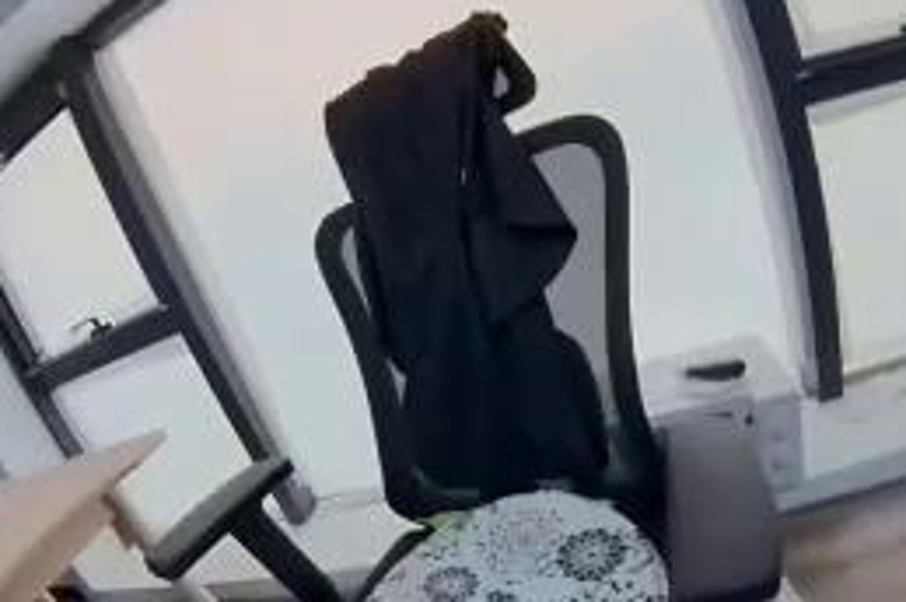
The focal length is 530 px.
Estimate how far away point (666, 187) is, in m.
1.143
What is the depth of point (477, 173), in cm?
72.7
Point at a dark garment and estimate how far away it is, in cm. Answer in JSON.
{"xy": [459, 243], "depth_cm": 74.7}
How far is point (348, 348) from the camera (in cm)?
153.0
